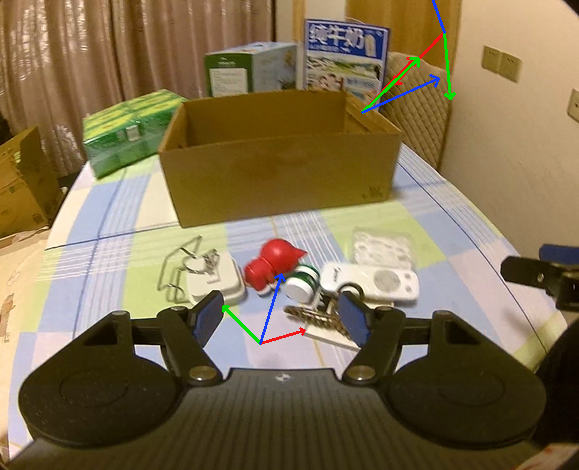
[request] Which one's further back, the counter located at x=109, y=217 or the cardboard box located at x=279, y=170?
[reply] the counter
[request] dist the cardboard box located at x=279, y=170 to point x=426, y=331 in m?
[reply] 0.294 m
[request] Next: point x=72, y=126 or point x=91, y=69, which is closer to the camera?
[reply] point x=91, y=69
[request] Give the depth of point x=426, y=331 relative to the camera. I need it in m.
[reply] 0.082 m
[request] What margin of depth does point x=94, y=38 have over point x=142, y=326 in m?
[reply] 0.822 m
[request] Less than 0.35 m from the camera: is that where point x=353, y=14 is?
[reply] no
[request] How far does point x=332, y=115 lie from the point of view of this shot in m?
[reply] 0.517 m
